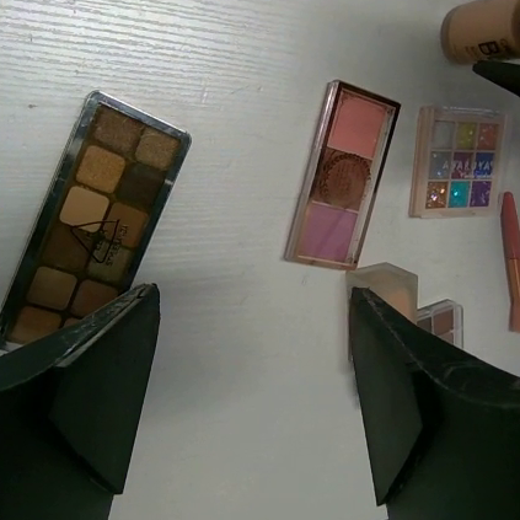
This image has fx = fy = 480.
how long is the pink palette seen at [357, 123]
10 centimeters
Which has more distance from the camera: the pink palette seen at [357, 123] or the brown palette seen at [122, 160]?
The pink palette
